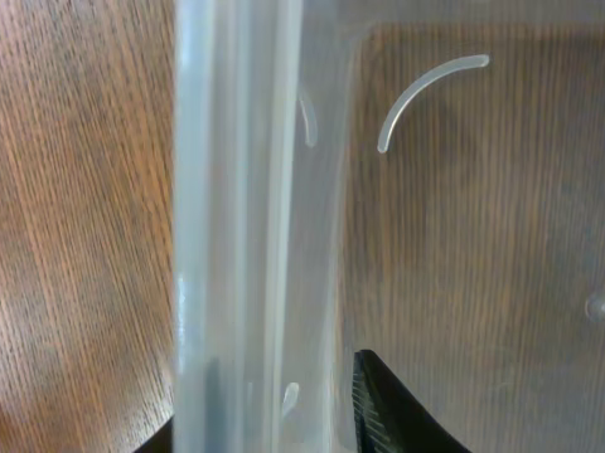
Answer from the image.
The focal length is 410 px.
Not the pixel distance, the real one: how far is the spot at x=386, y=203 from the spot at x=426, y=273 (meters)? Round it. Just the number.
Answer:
0.03
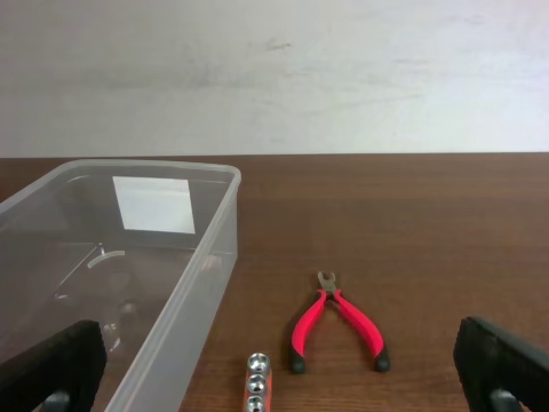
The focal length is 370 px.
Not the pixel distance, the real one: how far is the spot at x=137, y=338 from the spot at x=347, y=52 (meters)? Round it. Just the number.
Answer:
0.46
